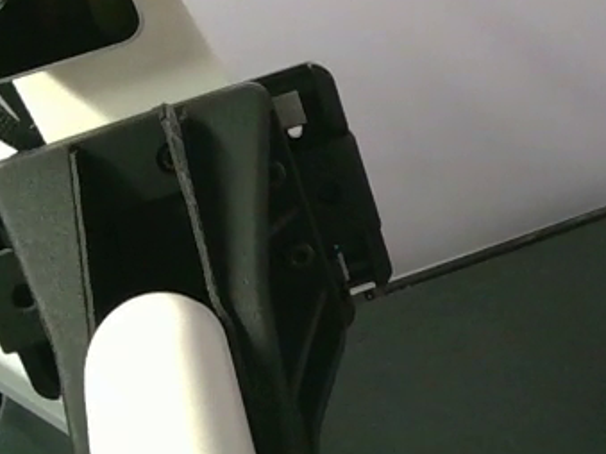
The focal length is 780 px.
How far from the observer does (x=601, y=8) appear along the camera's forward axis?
67.7 cm

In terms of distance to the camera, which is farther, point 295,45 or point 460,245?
point 460,245

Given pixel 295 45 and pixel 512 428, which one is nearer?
pixel 512 428

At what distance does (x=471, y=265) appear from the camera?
72.1 centimetres

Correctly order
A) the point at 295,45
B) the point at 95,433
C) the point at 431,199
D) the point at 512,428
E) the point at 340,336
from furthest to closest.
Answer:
the point at 431,199 > the point at 295,45 > the point at 512,428 > the point at 340,336 > the point at 95,433

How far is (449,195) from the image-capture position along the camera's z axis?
76.4 centimetres

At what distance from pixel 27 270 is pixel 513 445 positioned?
46.6 centimetres

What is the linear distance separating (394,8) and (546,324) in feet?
0.977

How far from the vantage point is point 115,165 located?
0.185 meters

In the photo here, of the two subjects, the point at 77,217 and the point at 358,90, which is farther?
the point at 358,90

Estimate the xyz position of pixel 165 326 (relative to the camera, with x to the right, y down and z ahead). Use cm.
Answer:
(-2.2, 1.6, 13.1)

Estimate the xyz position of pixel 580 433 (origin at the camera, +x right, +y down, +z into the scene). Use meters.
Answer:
(0.198, 0.146, 0.545)

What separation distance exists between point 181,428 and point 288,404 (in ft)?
0.106

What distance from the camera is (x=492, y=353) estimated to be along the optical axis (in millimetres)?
631

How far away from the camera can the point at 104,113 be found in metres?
0.201

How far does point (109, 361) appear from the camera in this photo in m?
0.130

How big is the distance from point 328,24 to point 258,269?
534 millimetres

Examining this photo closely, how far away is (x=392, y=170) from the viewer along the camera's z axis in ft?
2.431

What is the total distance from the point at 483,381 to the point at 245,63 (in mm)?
331

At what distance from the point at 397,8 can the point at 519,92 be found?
0.148 meters

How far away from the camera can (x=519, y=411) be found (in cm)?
57.6

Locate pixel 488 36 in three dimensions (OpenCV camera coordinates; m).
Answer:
(0.169, -0.172, 0.680)

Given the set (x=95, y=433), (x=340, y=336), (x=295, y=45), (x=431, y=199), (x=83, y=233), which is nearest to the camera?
(x=95, y=433)
